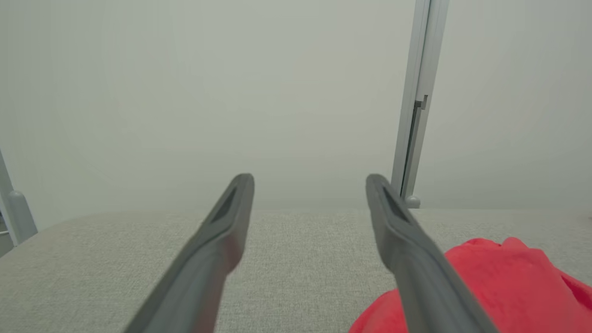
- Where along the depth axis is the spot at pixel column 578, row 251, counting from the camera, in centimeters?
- 33.5 centimeters.
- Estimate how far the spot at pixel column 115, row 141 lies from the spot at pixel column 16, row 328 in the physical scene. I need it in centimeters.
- 55.4 centimeters.
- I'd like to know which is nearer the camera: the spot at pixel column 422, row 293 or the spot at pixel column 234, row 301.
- The spot at pixel column 422, row 293.
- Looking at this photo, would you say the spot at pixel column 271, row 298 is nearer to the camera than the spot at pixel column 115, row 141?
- Yep.
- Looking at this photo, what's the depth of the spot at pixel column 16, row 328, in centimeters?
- 26.8 centimeters.
